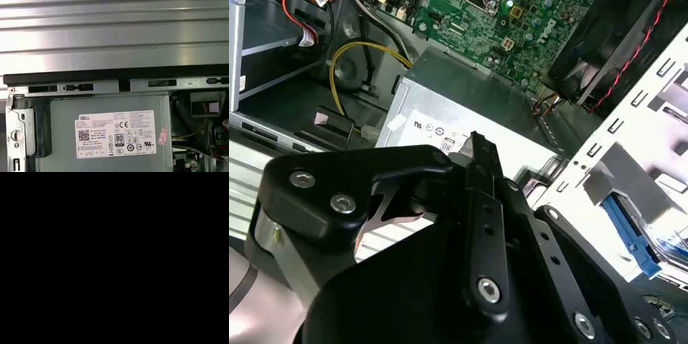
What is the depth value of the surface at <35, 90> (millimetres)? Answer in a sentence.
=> The photo places the surface at <35, 90> at a depth of 212 mm.
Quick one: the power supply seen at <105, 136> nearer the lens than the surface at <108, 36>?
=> yes
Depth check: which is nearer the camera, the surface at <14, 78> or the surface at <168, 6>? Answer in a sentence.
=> Between the surface at <168, 6> and the surface at <14, 78>, the nearer to the camera turns out to be the surface at <14, 78>.
